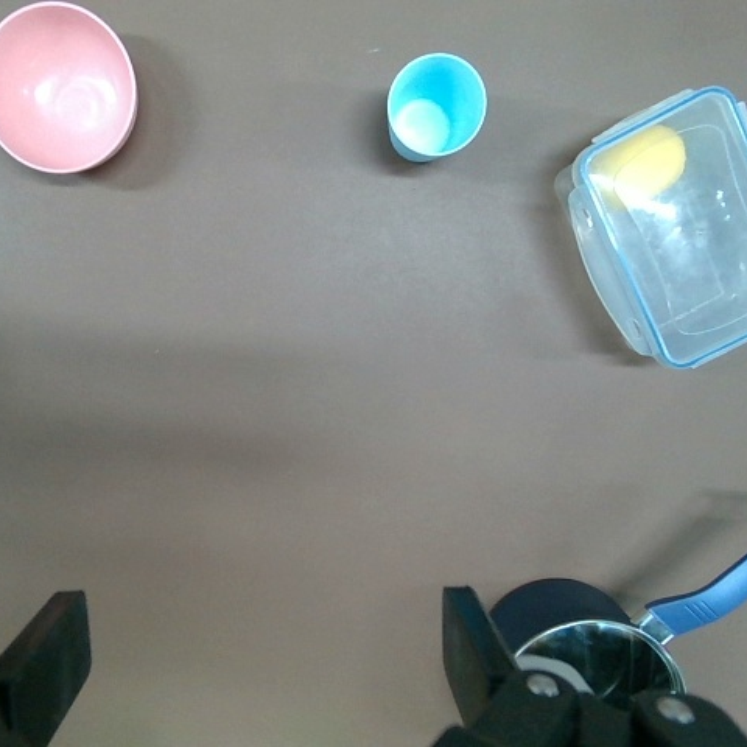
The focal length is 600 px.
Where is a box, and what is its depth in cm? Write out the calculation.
Pixel: (690, 224)
Edges: (636, 115), (732, 349)
Size in pixels = sqrt((732 - 636)**2 + (349 - 115)**2) = 253 px
True size ~ 21.1 cm
Distance = focal length * true size / size in pixels = 600 * 21.1 / 253 = 50.0 cm
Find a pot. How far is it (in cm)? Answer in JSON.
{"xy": [585, 654], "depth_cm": 53.7}
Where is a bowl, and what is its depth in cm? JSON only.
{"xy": [58, 86], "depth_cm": 53.5}
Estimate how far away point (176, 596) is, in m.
0.624
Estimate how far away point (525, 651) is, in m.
0.535
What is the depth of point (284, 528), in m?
0.609
